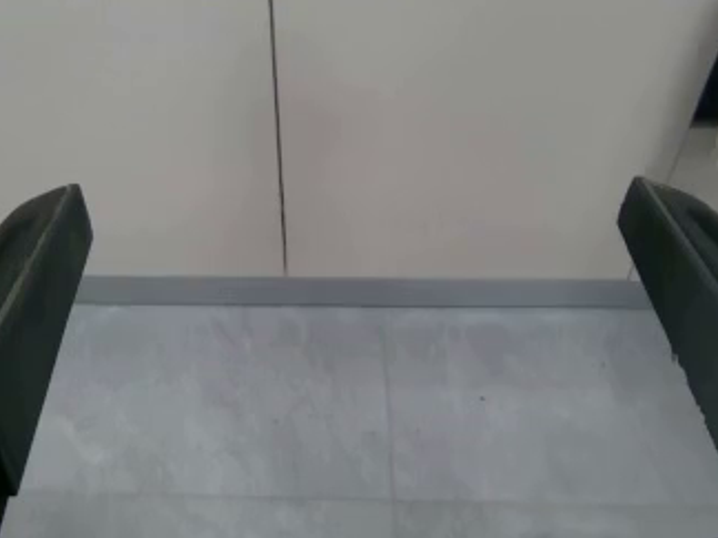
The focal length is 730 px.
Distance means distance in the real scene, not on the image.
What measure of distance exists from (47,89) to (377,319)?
0.533m

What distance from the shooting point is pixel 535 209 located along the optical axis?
84.7cm

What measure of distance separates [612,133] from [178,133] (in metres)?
0.460

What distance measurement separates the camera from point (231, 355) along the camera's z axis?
38.39 inches

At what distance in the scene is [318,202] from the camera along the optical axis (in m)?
0.832

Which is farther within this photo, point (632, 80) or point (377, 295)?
point (377, 295)

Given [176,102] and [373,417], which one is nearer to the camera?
[176,102]

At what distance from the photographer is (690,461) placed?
0.890 m

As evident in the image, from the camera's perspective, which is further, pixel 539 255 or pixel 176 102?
pixel 539 255

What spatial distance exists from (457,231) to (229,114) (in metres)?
0.308

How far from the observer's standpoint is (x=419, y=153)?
0.781 m

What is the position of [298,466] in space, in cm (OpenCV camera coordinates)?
(-7.5, 23.6, 86.8)

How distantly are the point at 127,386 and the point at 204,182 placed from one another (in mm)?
314

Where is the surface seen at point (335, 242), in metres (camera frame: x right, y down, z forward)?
(-0.030, -0.034, 0.883)

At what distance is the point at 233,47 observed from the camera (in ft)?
2.226

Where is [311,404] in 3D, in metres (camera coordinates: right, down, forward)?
(-0.063, 0.172, 0.926)

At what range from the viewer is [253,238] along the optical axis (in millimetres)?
874

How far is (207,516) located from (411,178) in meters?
0.450

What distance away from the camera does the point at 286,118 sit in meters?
0.742

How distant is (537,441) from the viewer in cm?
89.9

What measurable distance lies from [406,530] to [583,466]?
0.749 feet
